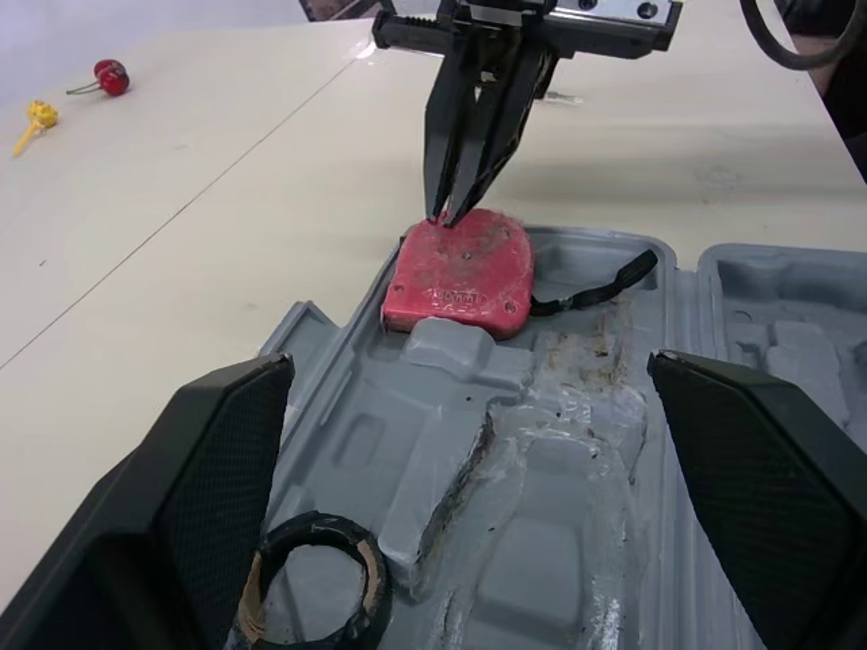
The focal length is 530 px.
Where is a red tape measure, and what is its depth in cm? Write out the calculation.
Pixel: (458, 276)
Opposite edges: (396, 266), (534, 276)
Size in pixels = sqrt((534 - 396)^2 + (276 - 266)^2) = 138 px
True size ≈ 6.1 cm
Depth = focal length * true size / size in pixels = 530 * 6.1 / 138 = 23.4 cm
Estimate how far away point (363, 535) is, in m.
0.15
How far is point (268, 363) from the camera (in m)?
0.09
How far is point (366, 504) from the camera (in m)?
0.17
